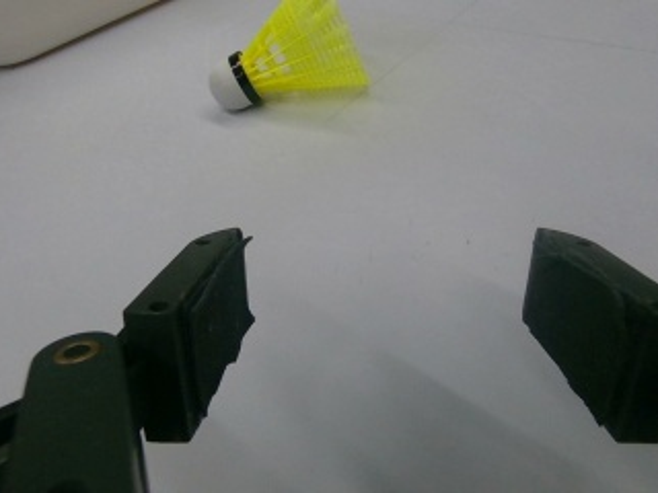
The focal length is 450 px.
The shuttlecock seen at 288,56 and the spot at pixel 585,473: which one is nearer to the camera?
spot at pixel 585,473
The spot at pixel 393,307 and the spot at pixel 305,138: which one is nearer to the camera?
spot at pixel 393,307
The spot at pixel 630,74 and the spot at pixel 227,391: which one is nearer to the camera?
spot at pixel 227,391
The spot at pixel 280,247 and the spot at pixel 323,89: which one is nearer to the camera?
spot at pixel 280,247
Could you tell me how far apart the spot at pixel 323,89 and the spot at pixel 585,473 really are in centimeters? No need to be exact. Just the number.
22
